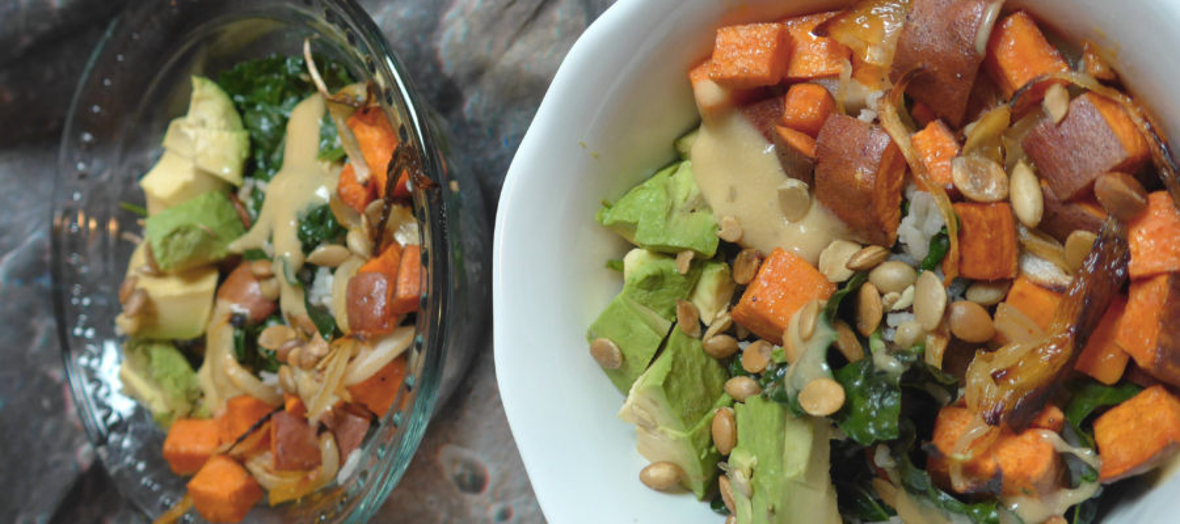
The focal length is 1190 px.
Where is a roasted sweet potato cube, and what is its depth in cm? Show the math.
Position in the image: (999, 457)
Opposite edges: (934, 448), (1060, 464)
Size in the image = sqrt((1060 - 934)^2 + (464 - 448)^2) = 127 px
Physical size: about 2.7 cm
Distance = focal length * physical size / size in the image = 1190 * 2.7 / 127 = 25.3 cm
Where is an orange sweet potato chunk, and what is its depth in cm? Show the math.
Position in the image: (860, 177)
Opposite edges: (837, 114), (885, 245)
Size in the image = sqrt((885 - 837)^2 + (245 - 114)^2) = 140 px
Physical size: about 3.2 cm
Distance = focal length * physical size / size in the image = 1190 * 3.2 / 140 = 27.2 cm
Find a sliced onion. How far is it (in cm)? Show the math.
Position in the image: (919, 167)
Opposite edges: (890, 88), (956, 274)
Size in the image = sqrt((956 - 890)^2 + (274 - 88)^2) = 197 px
Physical size: about 4.4 cm
Distance = focal length * physical size / size in the image = 1190 * 4.4 / 197 = 26.6 cm
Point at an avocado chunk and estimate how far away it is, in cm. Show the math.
Position in the image: (679, 410)
Opposite edges: (675, 329), (683, 486)
Size in the image = sqrt((683 - 675)^2 + (486 - 329)^2) = 157 px
Physical size: about 3.9 cm
Distance = focal length * physical size / size in the image = 1190 * 3.9 / 157 = 29.6 cm
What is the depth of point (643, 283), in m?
0.298
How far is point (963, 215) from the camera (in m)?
0.261
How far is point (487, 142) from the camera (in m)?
0.395
